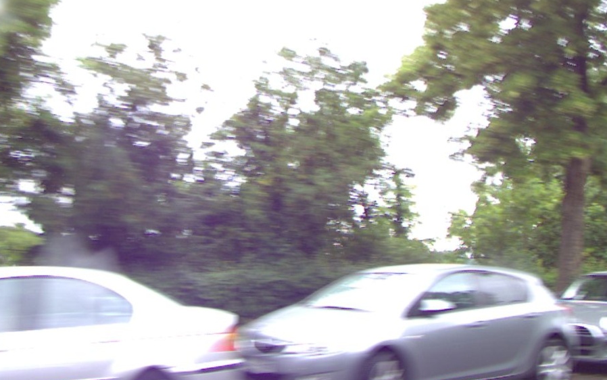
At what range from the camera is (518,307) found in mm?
8048

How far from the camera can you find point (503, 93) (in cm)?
1339

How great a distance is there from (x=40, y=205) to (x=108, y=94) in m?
3.88

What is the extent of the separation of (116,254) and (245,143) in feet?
17.9

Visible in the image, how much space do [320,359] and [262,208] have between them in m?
8.69

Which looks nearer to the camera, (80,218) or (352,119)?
(80,218)

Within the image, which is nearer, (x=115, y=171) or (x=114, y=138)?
(x=115, y=171)

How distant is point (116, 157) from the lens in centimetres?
1079

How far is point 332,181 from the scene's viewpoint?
14764 mm

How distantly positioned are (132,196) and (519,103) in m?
7.27

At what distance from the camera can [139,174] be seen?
43.1ft

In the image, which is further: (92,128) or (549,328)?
(92,128)

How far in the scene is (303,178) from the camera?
16016 millimetres

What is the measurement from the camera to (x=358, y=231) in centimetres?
1888

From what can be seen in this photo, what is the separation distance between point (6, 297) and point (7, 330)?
1054 millimetres

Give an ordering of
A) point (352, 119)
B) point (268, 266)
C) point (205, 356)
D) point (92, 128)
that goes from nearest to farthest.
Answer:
point (205, 356) < point (92, 128) < point (268, 266) < point (352, 119)

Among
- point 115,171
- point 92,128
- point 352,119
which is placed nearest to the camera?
point 115,171

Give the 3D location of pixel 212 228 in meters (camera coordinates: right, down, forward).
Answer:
(-2.31, 0.91, 16.66)

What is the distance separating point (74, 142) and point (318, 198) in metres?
5.19

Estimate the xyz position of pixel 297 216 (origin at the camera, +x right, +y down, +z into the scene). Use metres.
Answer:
(-0.19, 0.59, 15.42)

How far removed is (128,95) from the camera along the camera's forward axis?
40.4 feet

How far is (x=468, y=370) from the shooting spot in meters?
7.46

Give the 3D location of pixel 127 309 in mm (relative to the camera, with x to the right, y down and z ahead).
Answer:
(-1494, 969, 5455)
